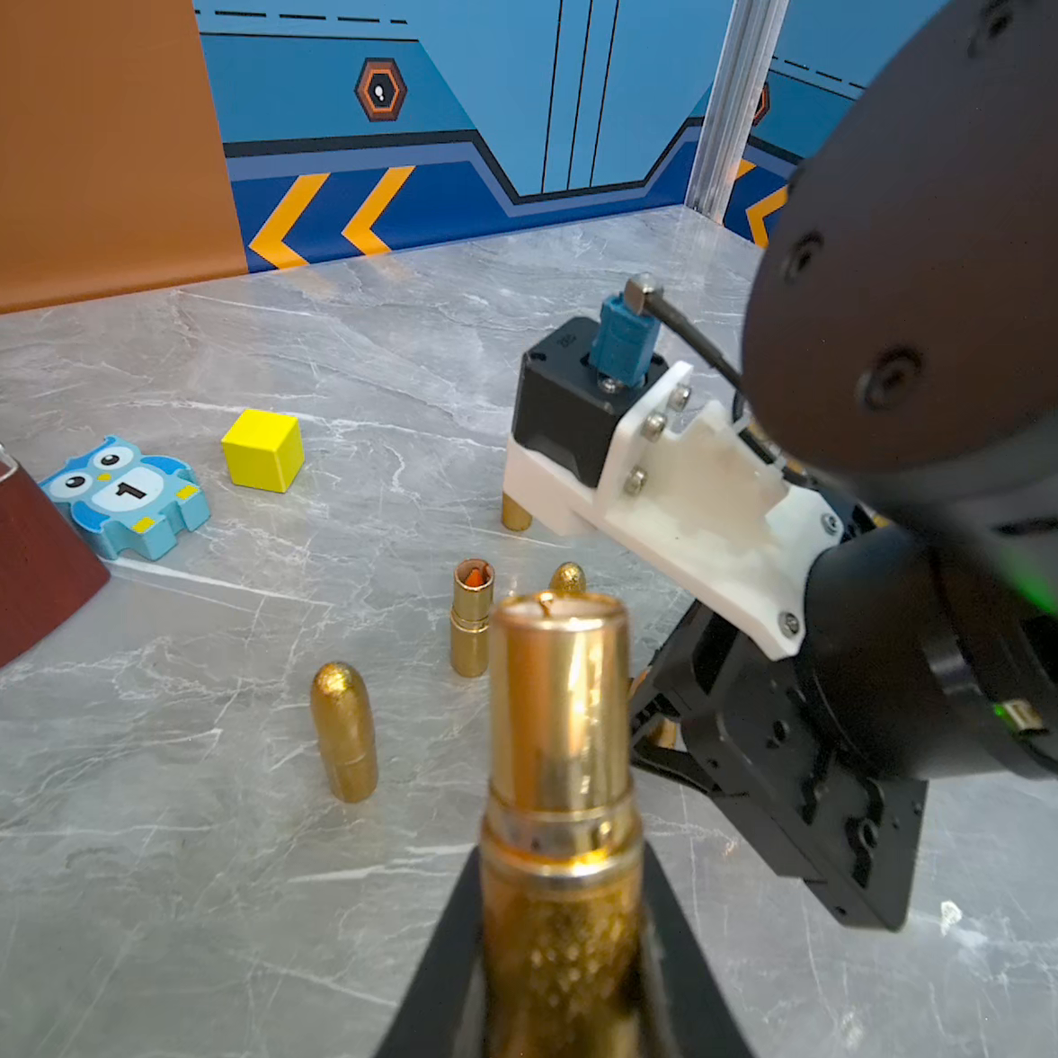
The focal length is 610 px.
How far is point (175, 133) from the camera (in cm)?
44.8
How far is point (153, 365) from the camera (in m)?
0.396
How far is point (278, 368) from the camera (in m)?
0.414
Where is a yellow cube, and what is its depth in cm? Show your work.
Location: (262, 443)
Edge pixels: (255, 487), (269, 413)
Span in the image = √((269 − 255)² + (487 − 413)²) = 75 px
Physical span ≈ 3.9 cm
Depth = focal length × physical span / span in the image = 610 × 3.9 / 75 = 31.7 cm
